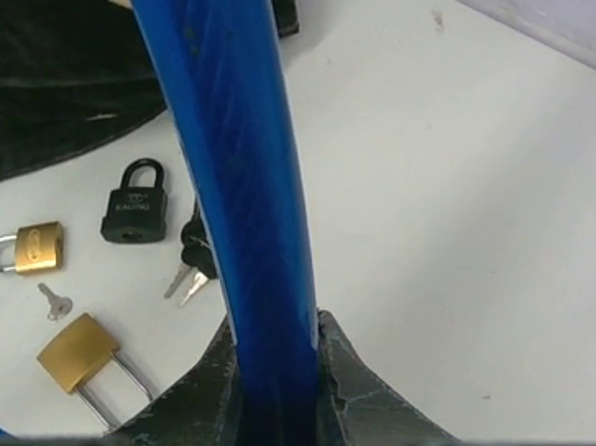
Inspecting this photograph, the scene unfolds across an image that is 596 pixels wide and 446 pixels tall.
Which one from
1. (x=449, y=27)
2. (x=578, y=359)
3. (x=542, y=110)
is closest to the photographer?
(x=578, y=359)

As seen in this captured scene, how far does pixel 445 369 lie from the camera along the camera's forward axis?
51.3 centimetres

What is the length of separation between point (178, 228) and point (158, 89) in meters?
0.135

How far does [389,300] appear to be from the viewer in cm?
54.6

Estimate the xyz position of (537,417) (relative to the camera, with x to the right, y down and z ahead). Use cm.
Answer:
(18.5, 15.0, 48.9)

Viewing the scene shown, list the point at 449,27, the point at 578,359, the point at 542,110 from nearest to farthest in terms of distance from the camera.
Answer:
1. the point at 578,359
2. the point at 542,110
3. the point at 449,27

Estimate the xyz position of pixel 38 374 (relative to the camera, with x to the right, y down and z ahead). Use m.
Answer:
(-0.224, 0.131, 0.546)

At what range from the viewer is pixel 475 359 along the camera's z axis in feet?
1.688

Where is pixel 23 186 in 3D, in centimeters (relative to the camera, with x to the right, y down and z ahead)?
(-27.6, -3.7, 64.2)

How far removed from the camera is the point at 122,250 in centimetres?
59.6

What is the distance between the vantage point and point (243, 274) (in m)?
0.078

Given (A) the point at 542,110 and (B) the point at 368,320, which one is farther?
(A) the point at 542,110

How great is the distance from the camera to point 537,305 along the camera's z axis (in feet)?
1.742

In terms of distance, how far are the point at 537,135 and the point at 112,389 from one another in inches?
17.70

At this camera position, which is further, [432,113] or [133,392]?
[432,113]

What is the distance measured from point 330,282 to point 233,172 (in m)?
0.496

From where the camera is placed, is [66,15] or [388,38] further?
[388,38]

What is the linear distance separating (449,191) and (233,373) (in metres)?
0.514

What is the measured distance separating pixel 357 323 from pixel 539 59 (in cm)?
33.4

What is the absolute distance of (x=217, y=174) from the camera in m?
0.069

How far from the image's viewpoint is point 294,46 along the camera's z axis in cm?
69.3

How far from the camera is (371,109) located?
0.644 metres

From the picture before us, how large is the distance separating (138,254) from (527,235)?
350mm
